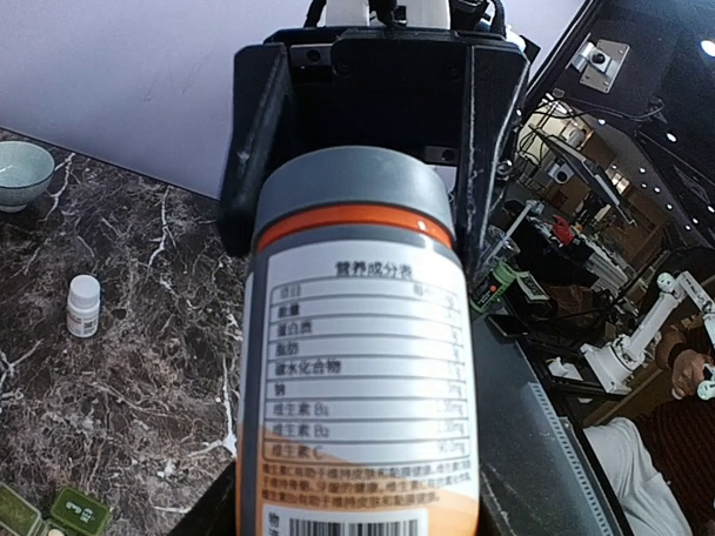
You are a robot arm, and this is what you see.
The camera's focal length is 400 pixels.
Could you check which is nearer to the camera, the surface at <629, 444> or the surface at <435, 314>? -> surface at <435, 314>
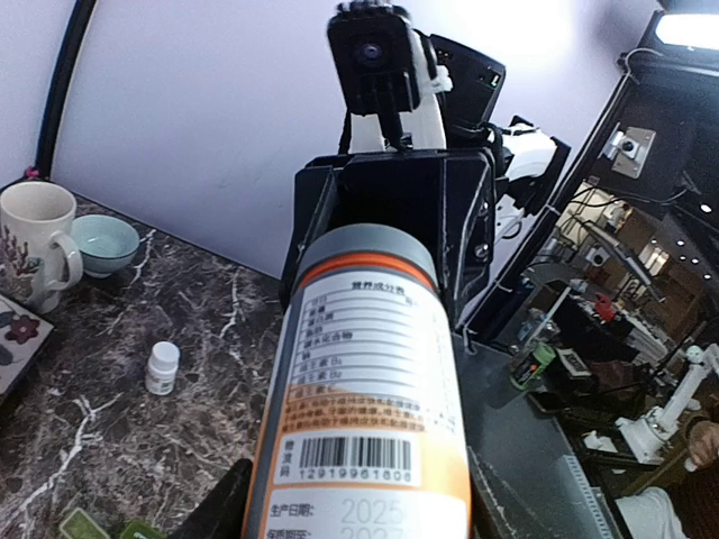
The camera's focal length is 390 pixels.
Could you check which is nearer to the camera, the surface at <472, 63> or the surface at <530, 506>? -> surface at <472, 63>
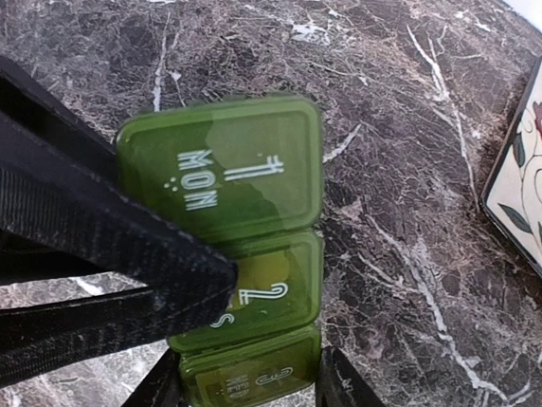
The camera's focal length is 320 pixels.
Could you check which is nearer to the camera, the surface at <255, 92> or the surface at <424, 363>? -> surface at <424, 363>
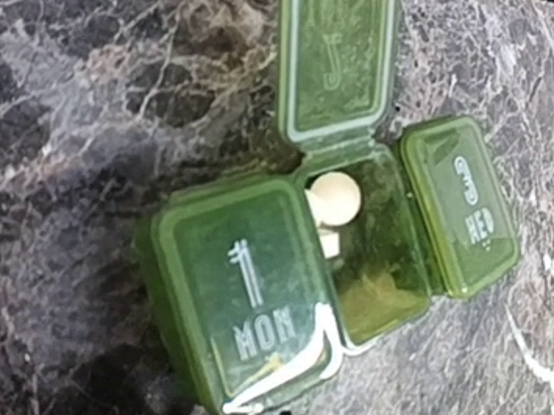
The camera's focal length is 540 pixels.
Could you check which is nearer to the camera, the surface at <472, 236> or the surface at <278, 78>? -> surface at <278, 78>
